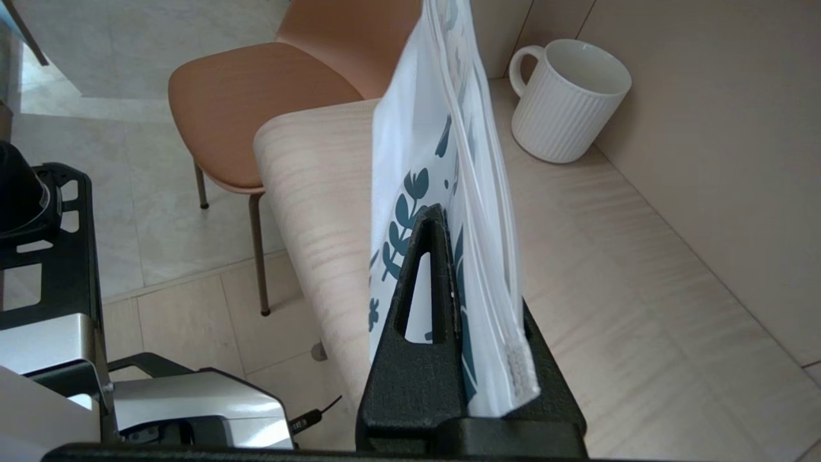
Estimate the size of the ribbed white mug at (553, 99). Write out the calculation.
True size: about 12.3 cm
Opposite edges: (522, 147), (590, 43)
Size in pixels = sqrt((590 - 522)^2 + (147 - 43)^2) = 124 px
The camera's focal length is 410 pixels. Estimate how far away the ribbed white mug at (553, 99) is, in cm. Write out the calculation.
Depth = focal length * true size / size in pixels = 410 * 12.3 / 124 = 40.7 cm
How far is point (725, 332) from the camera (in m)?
0.344
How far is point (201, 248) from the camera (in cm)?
115.6
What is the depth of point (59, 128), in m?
1.339
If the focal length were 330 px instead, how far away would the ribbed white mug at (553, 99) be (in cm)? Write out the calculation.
Depth = focal length * true size / size in pixels = 330 * 12.3 / 124 = 32.7 cm
